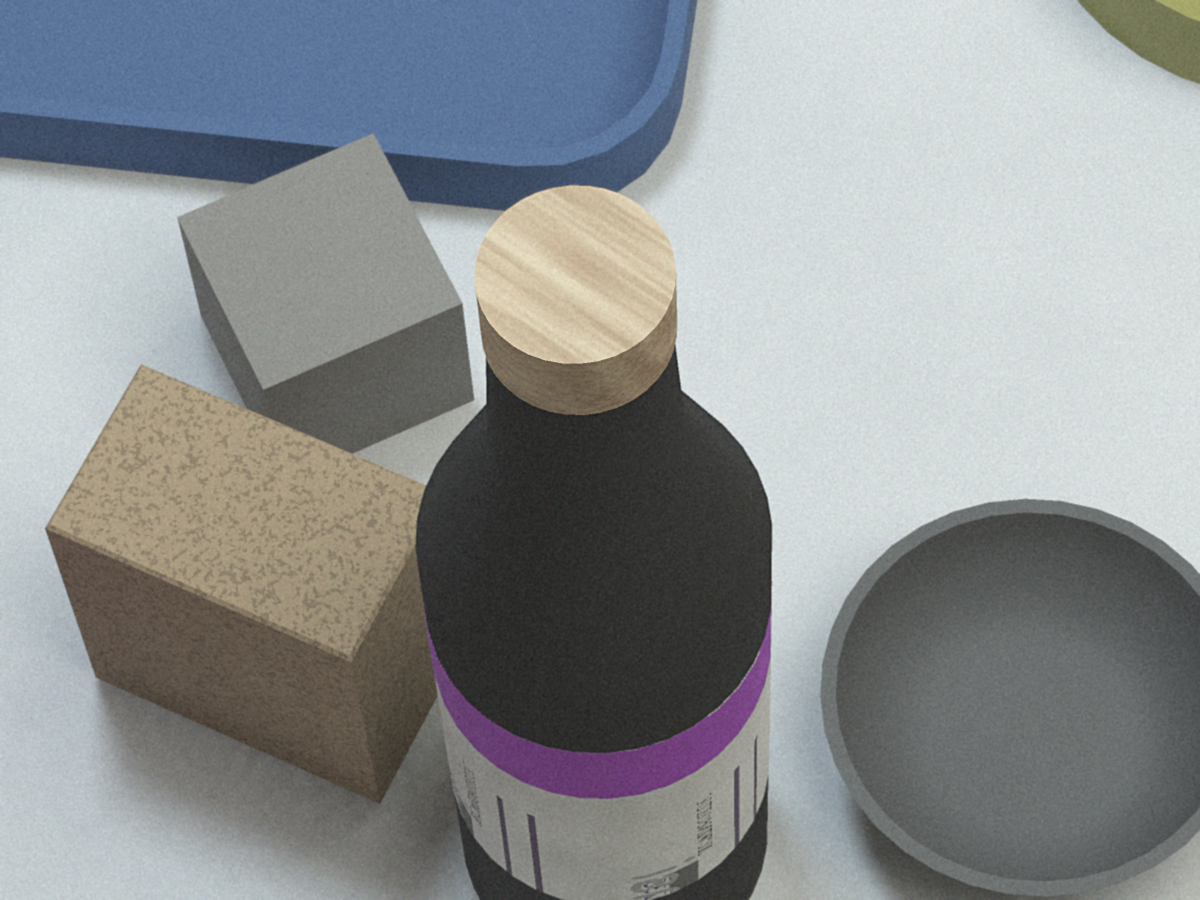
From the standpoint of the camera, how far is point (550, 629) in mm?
707

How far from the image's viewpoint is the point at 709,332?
903 millimetres

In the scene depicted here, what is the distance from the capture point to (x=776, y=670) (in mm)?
869

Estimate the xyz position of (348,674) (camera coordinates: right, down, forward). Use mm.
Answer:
(-46, 41, 801)

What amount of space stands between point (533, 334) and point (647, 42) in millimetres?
296

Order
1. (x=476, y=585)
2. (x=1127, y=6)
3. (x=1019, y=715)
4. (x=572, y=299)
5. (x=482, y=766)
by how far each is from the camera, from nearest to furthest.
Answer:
(x=572, y=299)
(x=476, y=585)
(x=482, y=766)
(x=1019, y=715)
(x=1127, y=6)

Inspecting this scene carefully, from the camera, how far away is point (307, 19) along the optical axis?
3.067 ft

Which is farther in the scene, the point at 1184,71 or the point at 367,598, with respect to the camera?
the point at 1184,71

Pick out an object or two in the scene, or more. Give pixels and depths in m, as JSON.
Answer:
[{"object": "block", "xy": [330, 300], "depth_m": 0.860}, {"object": "box", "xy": [250, 581], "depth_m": 0.801}]

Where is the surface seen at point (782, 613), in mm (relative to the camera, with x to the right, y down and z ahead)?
(37, 33, 875)

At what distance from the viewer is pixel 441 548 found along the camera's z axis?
0.718m

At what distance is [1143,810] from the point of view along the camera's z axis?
2.775ft

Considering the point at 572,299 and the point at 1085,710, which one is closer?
the point at 572,299

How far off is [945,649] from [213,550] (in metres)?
0.154

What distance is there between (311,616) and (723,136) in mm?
177

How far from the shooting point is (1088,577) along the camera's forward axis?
862 millimetres

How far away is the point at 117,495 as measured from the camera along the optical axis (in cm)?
80.9

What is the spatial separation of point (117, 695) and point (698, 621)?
0.638 ft
